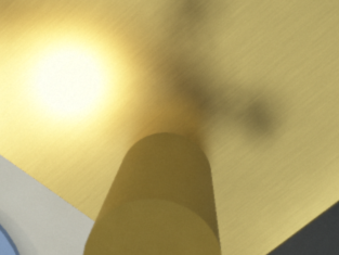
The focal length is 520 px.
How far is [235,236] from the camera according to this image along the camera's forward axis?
255mm

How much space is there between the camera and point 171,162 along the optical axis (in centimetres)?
19.9

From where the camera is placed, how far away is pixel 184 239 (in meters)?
0.162

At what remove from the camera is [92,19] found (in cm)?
23.5

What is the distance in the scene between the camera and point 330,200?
0.249 meters

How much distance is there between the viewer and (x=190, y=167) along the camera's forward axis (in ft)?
0.662

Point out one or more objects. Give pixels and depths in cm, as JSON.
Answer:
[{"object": "cylinder", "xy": [156, 236], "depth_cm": 16.2}]

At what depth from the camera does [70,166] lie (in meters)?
0.250

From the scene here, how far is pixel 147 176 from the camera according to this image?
18.2cm
